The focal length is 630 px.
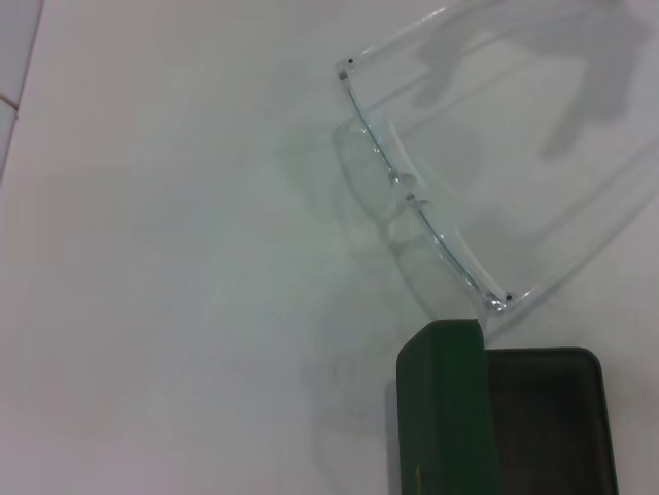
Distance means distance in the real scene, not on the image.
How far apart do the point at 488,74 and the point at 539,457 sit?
0.623 feet

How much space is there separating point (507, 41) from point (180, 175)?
0.637 feet

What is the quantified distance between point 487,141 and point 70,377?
253 mm

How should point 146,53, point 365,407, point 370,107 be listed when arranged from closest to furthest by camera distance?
point 365,407 < point 370,107 < point 146,53

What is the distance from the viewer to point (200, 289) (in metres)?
0.337

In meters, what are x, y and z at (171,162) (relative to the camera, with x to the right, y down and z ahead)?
(-0.089, -0.052, 0.372)

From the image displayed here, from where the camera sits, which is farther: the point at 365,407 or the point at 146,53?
the point at 146,53

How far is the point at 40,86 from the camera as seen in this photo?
16.72 inches

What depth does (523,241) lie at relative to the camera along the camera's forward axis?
0.961 ft

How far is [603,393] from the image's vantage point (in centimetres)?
25.4

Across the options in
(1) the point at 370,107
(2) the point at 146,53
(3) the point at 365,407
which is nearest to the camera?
(3) the point at 365,407

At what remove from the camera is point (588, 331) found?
0.271 m

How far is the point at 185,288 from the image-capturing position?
34.0 centimetres

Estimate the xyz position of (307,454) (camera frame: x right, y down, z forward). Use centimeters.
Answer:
(-0.7, 9.4, 29.0)

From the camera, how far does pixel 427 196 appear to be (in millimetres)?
315

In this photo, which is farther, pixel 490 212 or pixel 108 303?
pixel 108 303

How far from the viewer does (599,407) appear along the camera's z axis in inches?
9.87

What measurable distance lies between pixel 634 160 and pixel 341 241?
142 mm

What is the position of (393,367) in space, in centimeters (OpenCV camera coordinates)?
(3.3, 5.4, 29.1)

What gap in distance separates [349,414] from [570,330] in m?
0.105

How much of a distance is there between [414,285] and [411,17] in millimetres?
157

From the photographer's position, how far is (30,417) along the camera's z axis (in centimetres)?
34.1

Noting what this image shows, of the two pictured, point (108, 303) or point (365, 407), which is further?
point (108, 303)
